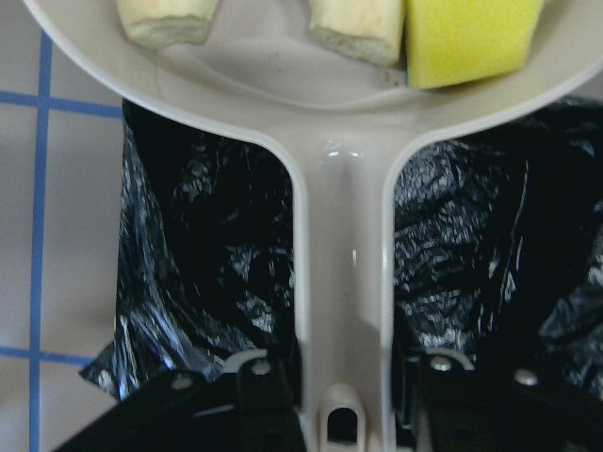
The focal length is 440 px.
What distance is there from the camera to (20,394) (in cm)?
41.7

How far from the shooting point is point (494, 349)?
0.311 meters

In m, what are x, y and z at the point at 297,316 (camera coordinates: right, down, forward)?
(-0.004, 0.029, 0.137)

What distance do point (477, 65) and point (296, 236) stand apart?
9.2cm

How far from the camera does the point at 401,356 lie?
0.122 metres

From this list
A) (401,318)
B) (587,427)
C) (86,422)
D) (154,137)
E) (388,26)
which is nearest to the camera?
(587,427)

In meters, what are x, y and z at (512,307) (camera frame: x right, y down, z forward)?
(0.141, 0.058, 0.306)

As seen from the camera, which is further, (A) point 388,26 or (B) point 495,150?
(B) point 495,150

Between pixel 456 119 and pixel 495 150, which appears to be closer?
pixel 456 119

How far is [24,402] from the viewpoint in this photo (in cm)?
41.9

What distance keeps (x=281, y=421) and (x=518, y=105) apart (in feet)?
0.366

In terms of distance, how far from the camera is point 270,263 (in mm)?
300

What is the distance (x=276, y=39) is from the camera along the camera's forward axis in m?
0.175

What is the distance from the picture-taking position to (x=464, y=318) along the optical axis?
0.316 metres

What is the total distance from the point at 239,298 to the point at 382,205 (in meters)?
0.190

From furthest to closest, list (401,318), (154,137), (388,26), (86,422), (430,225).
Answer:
(86,422) > (430,225) > (154,137) > (388,26) > (401,318)

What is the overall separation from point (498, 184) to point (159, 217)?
228 millimetres

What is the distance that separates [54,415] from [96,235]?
18.8 cm

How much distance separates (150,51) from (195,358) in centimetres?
20.9

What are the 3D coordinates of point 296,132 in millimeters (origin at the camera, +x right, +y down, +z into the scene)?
(-4, -29, 138)

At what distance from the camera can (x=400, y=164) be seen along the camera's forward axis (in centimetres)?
13.1

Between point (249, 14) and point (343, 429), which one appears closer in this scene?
point (343, 429)

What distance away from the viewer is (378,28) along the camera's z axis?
16.1cm
